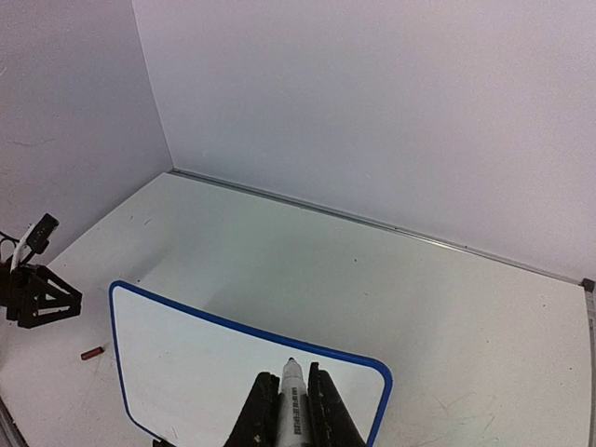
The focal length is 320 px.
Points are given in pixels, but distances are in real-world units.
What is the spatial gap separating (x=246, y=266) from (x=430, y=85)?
1.466 ft

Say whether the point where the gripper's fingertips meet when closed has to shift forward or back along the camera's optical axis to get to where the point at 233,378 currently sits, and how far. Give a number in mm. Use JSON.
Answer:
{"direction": "forward", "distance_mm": 171}

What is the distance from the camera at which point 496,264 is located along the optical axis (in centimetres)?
51.2

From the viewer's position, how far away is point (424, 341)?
1.392 feet

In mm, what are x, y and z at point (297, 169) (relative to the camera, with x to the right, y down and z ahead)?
(14, -119, 700)

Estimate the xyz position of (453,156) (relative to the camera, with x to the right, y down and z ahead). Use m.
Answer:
(0.279, -0.116, 0.495)

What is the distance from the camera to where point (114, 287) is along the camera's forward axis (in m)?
0.303

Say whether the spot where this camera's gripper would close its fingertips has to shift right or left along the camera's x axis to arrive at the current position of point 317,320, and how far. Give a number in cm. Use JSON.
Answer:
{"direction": "right", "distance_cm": 3.7}

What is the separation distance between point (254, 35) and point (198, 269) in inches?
18.28

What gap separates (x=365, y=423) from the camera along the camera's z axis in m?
0.221

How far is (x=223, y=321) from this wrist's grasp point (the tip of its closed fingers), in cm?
17.8

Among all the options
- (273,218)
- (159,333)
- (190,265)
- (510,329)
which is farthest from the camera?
(273,218)

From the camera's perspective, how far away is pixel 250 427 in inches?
2.41

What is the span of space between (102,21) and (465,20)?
2.568 ft

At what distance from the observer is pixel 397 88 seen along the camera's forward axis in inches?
18.88

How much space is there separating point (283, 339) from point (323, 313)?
0.252 meters

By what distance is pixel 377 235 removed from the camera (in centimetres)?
60.9

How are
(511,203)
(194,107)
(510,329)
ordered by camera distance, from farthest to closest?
1. (194,107)
2. (511,203)
3. (510,329)

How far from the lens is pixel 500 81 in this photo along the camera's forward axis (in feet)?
1.240

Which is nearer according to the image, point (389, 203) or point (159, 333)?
point (159, 333)

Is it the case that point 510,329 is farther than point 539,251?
No

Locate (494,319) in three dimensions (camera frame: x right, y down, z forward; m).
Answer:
(0.325, 0.154, 0.428)

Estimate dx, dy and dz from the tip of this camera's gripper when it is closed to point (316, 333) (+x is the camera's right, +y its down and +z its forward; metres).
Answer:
(0.035, 0.112, 0.364)

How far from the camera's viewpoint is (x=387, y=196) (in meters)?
0.616

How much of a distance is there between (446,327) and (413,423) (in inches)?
6.39

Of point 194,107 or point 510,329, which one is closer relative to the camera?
point 510,329

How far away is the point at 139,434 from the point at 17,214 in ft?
1.843
